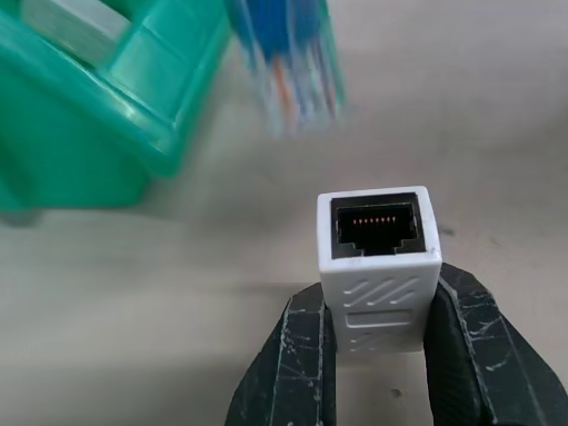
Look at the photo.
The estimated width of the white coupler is 2.1 centimetres.
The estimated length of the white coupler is 3.4 centimetres.
